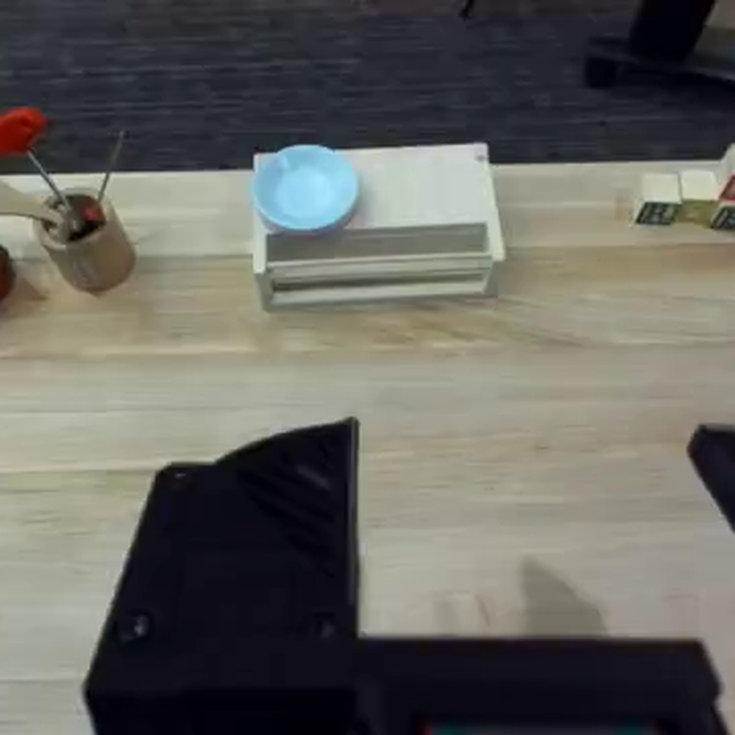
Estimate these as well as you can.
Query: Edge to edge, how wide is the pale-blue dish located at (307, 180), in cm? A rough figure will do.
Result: 8
